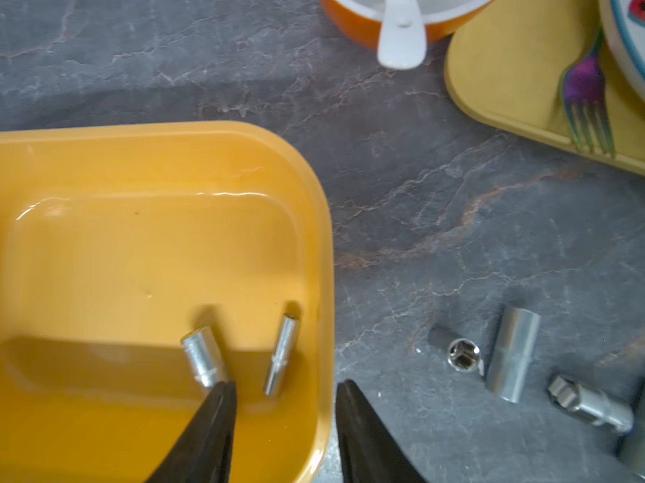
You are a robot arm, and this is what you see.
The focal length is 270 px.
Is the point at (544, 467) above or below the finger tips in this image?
Below.
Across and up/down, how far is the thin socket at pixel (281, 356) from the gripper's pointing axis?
Left 0.3 cm, down 4.7 cm.
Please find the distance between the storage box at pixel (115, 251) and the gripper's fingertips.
16.0 cm.
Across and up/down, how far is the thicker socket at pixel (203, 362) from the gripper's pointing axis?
Left 5.0 cm, down 4.6 cm.
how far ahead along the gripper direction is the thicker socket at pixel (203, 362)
5.2 cm.
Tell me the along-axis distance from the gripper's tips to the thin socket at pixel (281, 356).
5.8 cm.
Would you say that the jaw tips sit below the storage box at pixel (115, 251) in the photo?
Yes.
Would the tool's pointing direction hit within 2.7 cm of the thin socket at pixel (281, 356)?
No.
